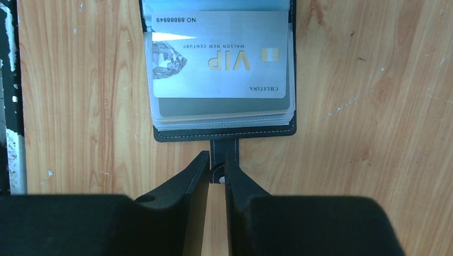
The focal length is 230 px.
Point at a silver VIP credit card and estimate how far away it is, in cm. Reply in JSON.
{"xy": [217, 58], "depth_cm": 14.6}
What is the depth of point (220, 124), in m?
0.153
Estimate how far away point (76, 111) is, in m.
0.170
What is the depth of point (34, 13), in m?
0.157
